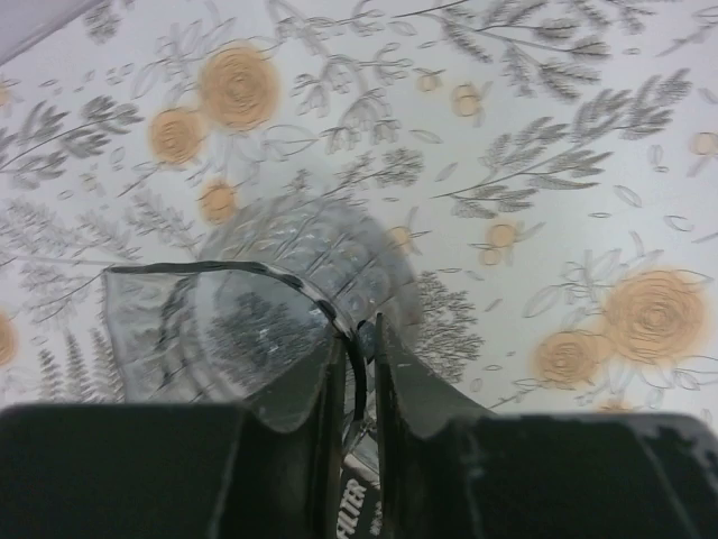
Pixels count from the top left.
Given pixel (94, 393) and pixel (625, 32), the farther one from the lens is pixel (94, 393).
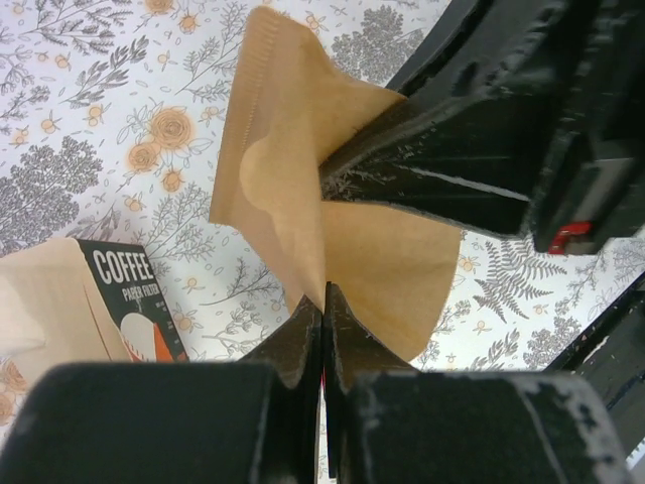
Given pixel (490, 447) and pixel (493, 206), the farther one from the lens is pixel (493, 206).
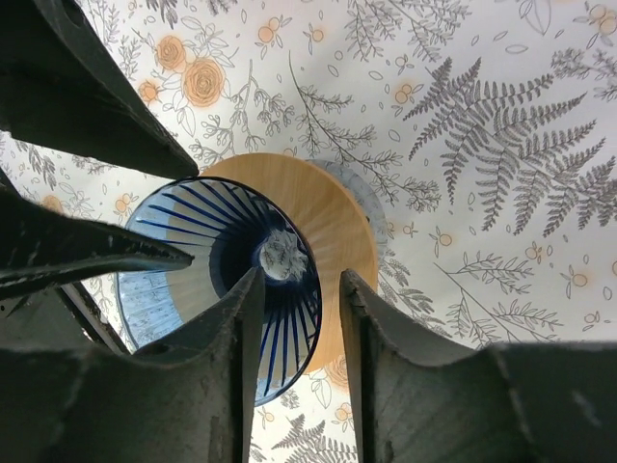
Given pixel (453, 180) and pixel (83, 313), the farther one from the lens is pixel (83, 313).
